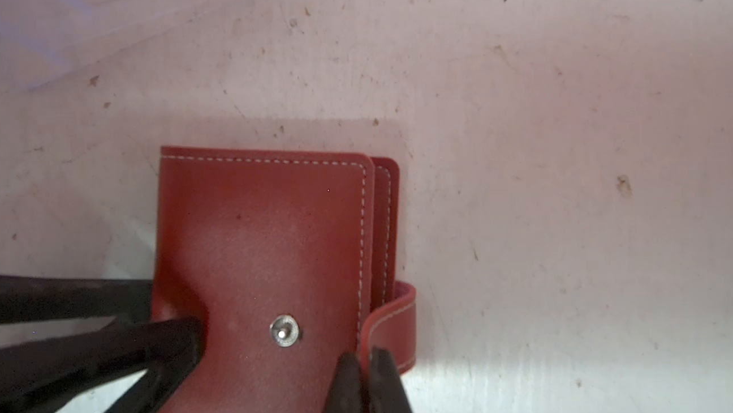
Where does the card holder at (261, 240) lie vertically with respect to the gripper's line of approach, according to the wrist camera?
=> Up: 1.2 cm
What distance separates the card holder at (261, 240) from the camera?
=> 11.9 cm
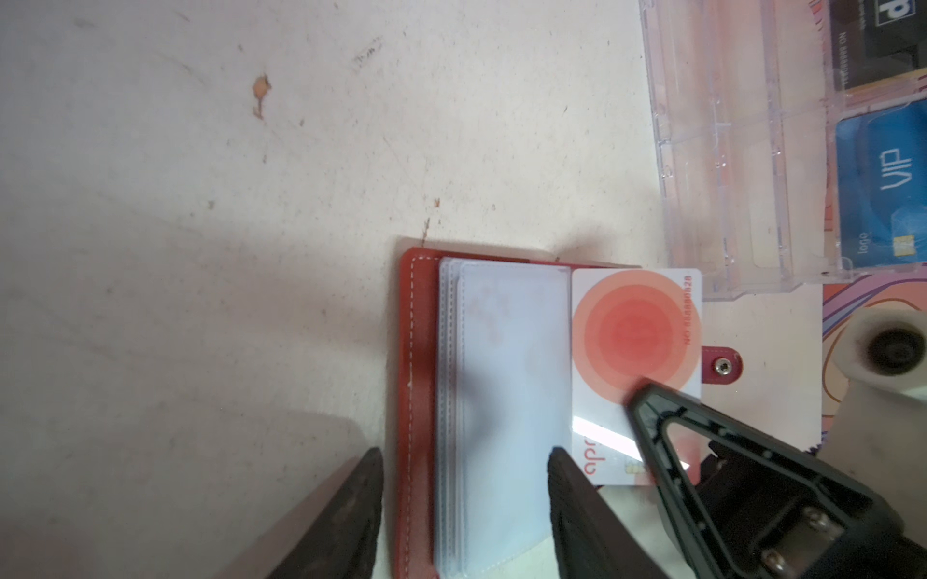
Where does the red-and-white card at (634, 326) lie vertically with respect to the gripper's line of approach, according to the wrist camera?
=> Up: 1.2 cm
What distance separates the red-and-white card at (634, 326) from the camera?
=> 13.6 cm
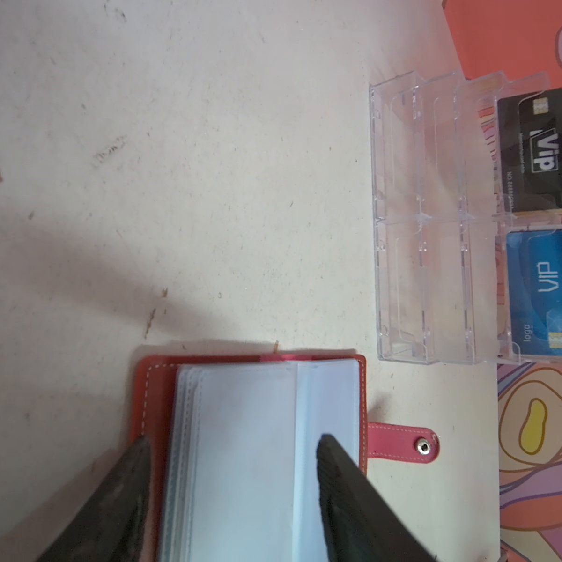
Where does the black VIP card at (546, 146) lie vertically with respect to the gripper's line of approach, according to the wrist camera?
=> Up: 6.4 cm
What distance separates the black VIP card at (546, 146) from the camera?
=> 23.5 cm
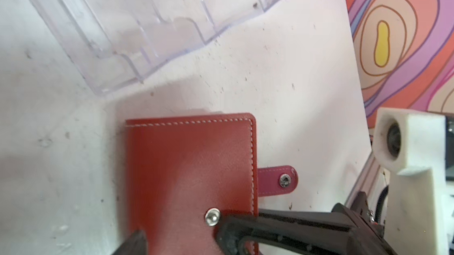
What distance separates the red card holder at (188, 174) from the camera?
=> 14.2 cm
